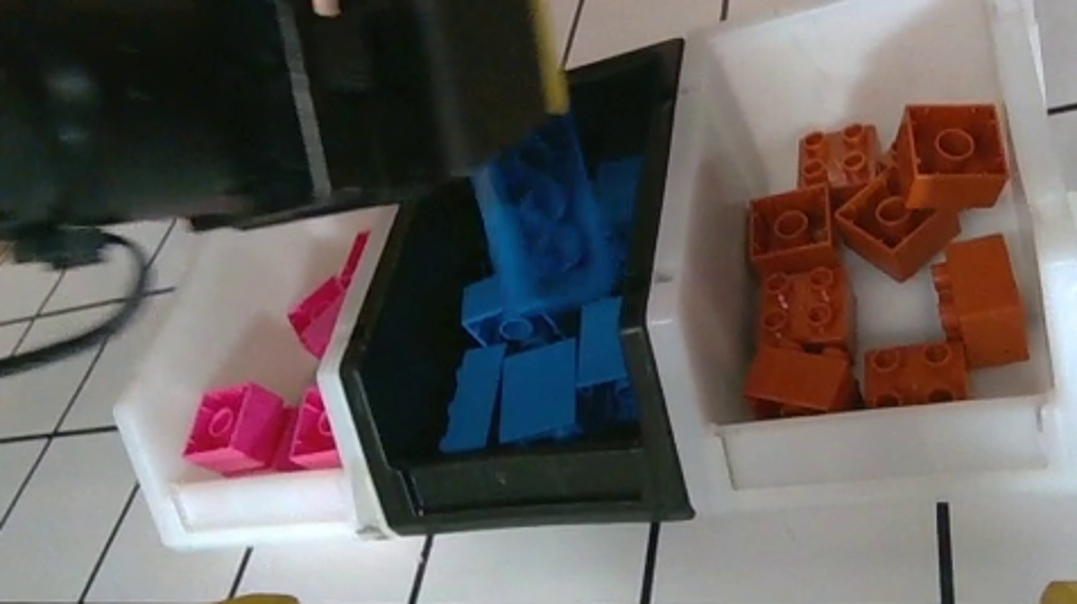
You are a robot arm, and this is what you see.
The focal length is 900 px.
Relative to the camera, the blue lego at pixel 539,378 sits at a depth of 33.6 centimetres.
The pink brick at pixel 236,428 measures 3.5 centimetres across.
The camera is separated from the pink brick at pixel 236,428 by 36.9 centimetres.
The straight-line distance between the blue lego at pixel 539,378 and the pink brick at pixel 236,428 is 13.6 centimetres.
